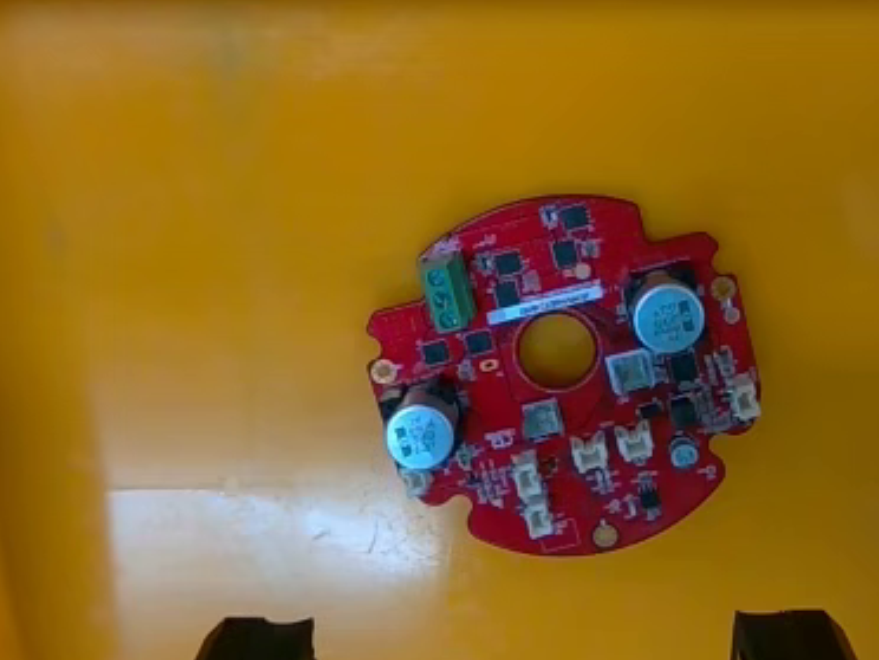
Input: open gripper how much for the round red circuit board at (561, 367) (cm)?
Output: ~8.8 cm
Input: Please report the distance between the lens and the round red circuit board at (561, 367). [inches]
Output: ~9.0 in
